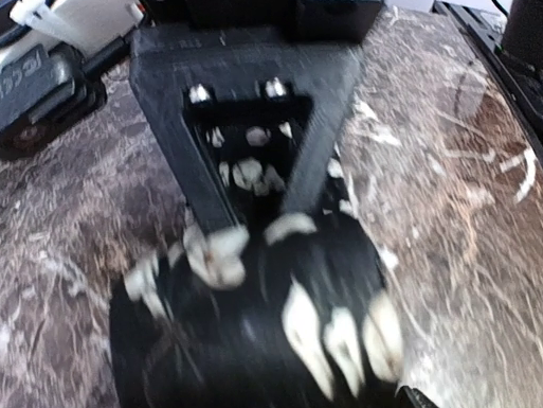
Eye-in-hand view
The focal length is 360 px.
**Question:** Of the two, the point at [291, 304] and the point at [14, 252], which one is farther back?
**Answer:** The point at [14, 252].

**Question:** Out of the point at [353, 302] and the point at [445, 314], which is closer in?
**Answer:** The point at [353, 302].

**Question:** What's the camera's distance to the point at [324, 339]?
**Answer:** 6.1cm.

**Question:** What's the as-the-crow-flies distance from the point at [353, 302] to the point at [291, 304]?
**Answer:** 1.1cm.

